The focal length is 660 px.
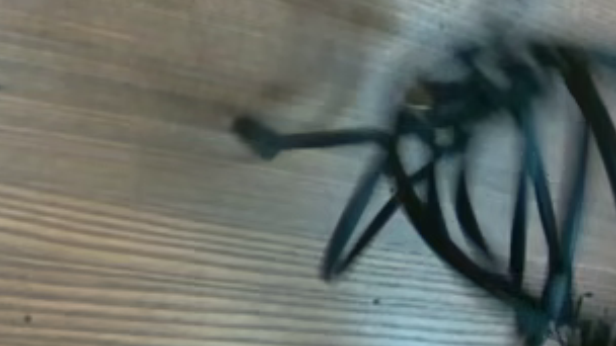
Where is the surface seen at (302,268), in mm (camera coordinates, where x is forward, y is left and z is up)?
(349, 3, -49)

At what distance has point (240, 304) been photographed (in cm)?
34.4

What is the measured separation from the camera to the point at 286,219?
1.089 ft

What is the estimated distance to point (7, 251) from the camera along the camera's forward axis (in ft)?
0.93

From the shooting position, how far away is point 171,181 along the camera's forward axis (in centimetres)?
29.8

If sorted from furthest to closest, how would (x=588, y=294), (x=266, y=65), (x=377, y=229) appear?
(x=588, y=294) > (x=377, y=229) > (x=266, y=65)

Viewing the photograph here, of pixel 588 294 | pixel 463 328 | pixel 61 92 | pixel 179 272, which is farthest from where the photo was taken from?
pixel 588 294

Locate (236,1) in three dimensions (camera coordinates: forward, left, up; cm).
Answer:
(27.3, 3.1, 7.3)

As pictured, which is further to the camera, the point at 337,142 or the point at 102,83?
the point at 337,142

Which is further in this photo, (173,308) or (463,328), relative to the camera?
(463,328)

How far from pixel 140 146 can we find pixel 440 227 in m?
0.18

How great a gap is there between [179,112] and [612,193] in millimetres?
278

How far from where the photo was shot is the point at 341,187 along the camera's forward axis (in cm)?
33.6

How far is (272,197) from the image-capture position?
32.3cm

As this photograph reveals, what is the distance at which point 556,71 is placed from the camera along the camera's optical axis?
1.174ft

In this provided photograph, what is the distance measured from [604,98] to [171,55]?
0.818ft

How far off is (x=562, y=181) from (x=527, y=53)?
0.294 ft

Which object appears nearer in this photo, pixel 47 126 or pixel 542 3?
pixel 47 126

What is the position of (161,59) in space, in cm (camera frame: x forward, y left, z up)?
(27.2, 6.2, 4.8)

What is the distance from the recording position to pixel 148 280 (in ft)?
1.04

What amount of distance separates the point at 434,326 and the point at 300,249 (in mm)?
114

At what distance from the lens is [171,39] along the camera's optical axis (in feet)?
0.88
